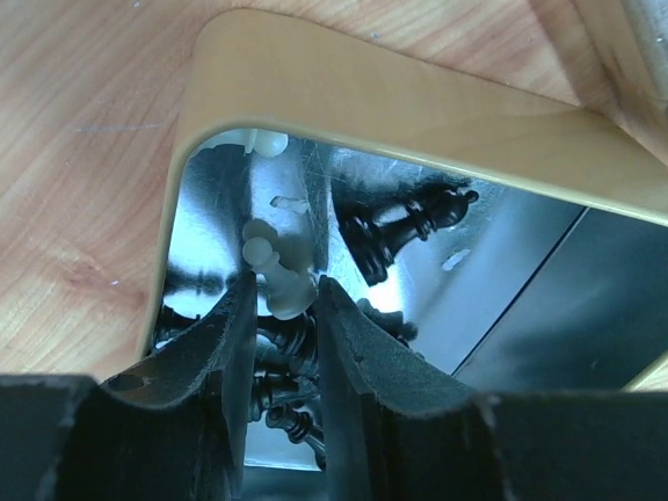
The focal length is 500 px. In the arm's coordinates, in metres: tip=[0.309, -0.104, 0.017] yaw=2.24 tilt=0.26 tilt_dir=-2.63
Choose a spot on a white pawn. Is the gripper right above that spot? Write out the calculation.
White pawn: pixel (291, 295)
Where the gripper would land: (287, 287)
Offset right in the image ≈ 0.000 m
Offset up in the image ≈ -0.001 m
Image right, in the arm's axes = (cos(yaw), sin(yaw)) = (cos(2.24), sin(2.24)) = (-0.620, 0.784)
Image up, in the arm's axes = (-sin(yaw), cos(yaw)) = (-0.784, -0.620)
Move = offset right · image right + offset up · image up = 0.000 · (-0.620, 0.784) + (-0.001) · (-0.784, -0.620) = (0.001, 0.001) m
New position = tip + move = (0.309, -0.104) + (0.001, 0.001) = (0.310, -0.103) m
Length of the move = √(0.001² + 0.001²) = 0.001 m
Lined up (within 0.02 m)? 0.001 < 0.02, so yes
